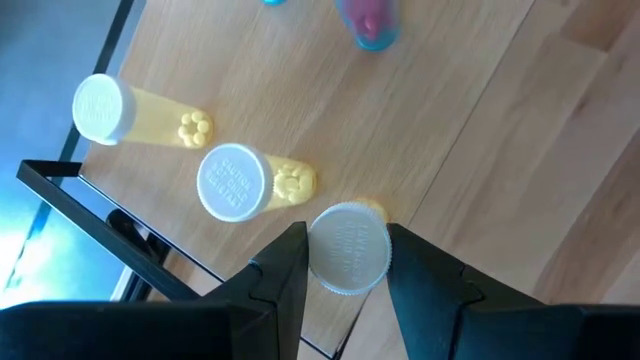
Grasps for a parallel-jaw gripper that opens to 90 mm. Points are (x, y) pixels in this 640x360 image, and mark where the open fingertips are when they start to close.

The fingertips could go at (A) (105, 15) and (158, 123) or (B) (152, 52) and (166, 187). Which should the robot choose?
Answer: B

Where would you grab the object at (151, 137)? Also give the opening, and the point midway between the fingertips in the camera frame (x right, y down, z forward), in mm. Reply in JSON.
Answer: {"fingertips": [[147, 170], [162, 68]], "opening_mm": 50, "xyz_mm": [-81, -30, 156]}

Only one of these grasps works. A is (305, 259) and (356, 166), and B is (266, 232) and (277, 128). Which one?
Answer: B

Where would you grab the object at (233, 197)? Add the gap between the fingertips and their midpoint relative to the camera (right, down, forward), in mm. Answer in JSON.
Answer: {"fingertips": [[256, 236], [264, 121]], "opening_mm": 49, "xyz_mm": [-26, -1, 136]}

